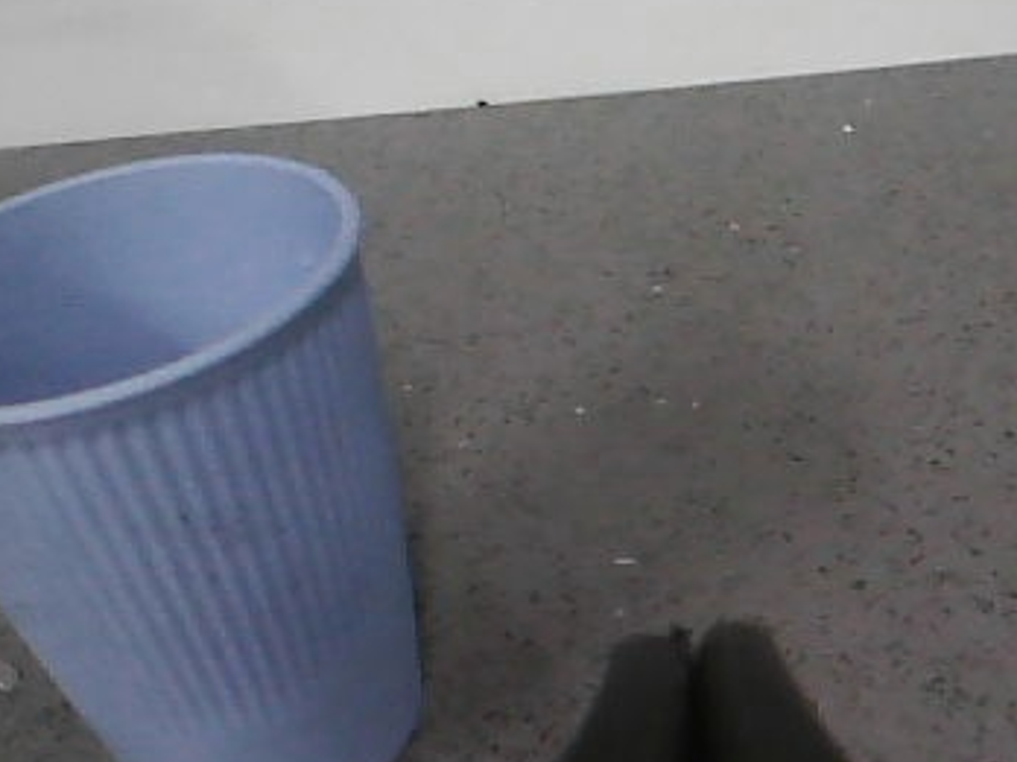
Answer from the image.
Query: Jaw opening for the light blue ribbed cup? Tell me briefly.
Result: Close to 7.1 centimetres.
Query: From the image, estimate how long the light blue ribbed cup really is. Tell me briefly.
Result: around 12.1 centimetres
